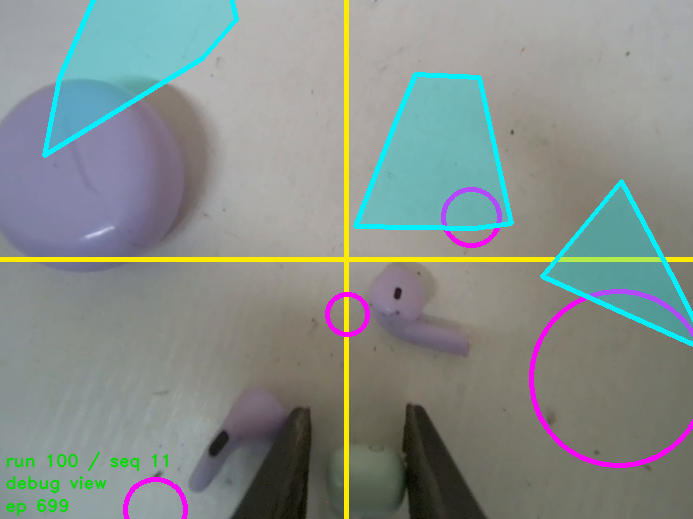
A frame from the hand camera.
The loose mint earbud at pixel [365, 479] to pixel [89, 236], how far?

90 mm

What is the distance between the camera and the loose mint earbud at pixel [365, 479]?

89 mm

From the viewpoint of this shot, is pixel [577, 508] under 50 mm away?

no

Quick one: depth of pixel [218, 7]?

105 mm

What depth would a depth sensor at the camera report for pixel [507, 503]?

100 mm

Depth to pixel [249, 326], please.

103 mm

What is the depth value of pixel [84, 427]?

104 mm

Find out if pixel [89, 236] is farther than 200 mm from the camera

no

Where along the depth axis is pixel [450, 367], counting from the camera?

101 mm

